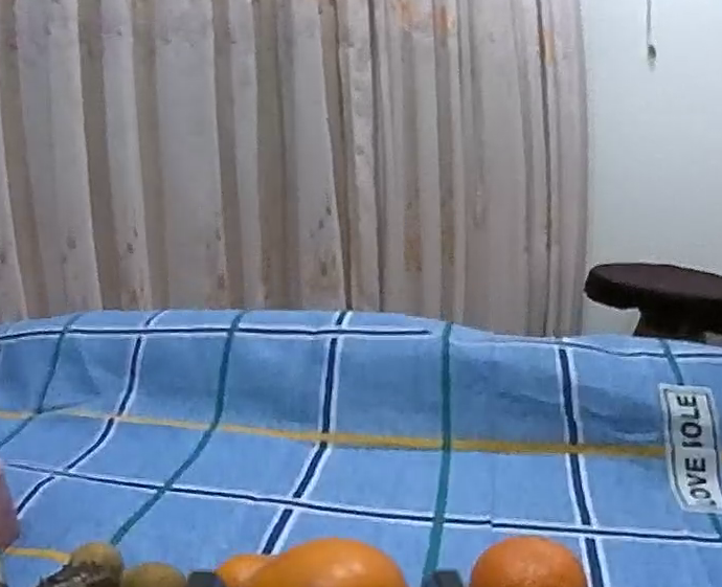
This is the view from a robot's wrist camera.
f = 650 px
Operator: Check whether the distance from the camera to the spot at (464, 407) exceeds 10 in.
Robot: Yes.
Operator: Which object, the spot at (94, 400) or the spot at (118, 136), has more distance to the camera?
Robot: spot at (118, 136)
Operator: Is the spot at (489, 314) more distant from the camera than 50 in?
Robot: Yes.
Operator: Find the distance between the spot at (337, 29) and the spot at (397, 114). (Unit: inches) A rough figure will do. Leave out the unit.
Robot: 12
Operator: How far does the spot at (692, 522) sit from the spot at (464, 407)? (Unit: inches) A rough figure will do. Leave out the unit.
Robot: 6
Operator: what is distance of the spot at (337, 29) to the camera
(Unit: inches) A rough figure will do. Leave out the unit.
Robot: 60
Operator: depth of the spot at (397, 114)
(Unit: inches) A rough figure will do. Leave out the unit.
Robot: 68
